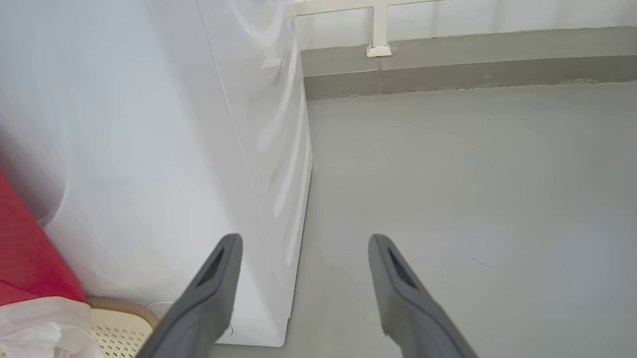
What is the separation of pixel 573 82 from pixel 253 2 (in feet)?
2.983

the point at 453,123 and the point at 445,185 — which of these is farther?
the point at 453,123

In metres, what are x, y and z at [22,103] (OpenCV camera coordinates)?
(-0.201, -0.052, 0.199)

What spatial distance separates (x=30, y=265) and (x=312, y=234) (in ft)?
1.268

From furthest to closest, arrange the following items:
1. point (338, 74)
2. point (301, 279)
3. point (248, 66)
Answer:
point (338, 74), point (301, 279), point (248, 66)

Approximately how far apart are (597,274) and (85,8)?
24.13 inches

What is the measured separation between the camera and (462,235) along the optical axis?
52.1 centimetres

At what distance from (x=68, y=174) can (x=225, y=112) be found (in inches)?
4.91

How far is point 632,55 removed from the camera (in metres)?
0.828

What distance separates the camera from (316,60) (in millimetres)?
986

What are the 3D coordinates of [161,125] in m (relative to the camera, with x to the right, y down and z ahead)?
(-0.094, -0.032, 0.185)

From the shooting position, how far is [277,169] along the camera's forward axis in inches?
14.71

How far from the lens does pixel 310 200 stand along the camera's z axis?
61.9cm

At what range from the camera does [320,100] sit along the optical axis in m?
0.931

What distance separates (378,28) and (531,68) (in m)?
0.414

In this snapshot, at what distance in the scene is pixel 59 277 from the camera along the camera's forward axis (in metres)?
0.278

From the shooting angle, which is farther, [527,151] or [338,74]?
[338,74]

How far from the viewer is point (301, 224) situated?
0.535 meters

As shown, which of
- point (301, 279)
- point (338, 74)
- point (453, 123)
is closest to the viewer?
point (301, 279)

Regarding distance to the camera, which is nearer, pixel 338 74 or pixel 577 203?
pixel 577 203

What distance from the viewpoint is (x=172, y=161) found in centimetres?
20.1

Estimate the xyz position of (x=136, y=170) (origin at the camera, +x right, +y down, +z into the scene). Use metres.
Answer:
(-0.124, -0.006, 0.209)

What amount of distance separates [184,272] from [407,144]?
56.9cm
